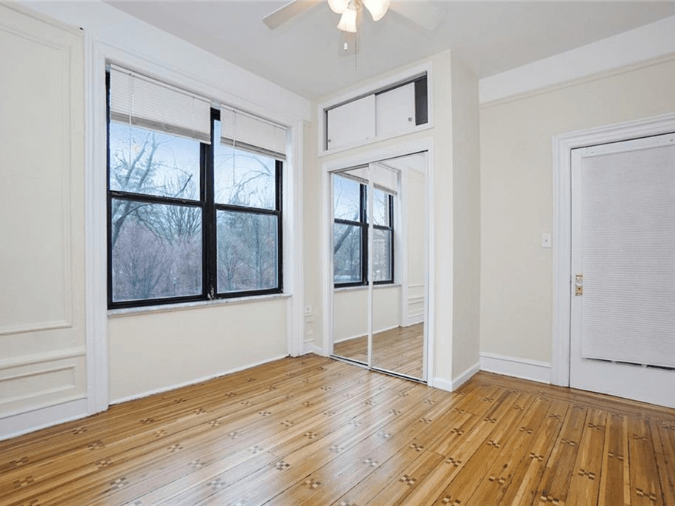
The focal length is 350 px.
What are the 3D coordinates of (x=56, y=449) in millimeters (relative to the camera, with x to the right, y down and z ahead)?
(-1682, 1176, 2105)

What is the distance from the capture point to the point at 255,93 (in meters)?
3.61

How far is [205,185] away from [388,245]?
1874 mm

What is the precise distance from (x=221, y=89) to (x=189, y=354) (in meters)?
2.48

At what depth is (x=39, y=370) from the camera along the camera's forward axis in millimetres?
2328

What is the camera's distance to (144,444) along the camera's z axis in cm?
216

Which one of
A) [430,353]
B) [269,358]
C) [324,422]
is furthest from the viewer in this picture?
[269,358]

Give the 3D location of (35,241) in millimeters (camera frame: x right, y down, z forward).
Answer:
(-1997, -79, 2327)

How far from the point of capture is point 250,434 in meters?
2.30

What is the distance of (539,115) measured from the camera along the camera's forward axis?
327 cm

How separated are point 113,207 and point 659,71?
4.42 m

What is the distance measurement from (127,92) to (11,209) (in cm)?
120

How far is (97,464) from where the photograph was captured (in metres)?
1.96

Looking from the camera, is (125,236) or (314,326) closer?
(125,236)

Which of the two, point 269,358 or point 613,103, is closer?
point 613,103

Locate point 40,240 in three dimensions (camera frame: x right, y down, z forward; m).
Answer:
(-1.98, -0.08, 2.34)

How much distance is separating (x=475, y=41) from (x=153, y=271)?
11.1ft

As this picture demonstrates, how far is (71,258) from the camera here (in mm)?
2470

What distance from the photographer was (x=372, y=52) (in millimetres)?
3149

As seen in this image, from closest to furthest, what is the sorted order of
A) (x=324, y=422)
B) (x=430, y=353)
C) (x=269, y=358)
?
(x=324, y=422) → (x=430, y=353) → (x=269, y=358)

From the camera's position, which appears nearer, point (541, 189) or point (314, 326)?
point (541, 189)

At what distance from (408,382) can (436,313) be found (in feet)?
2.30

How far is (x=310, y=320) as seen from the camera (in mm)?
4191
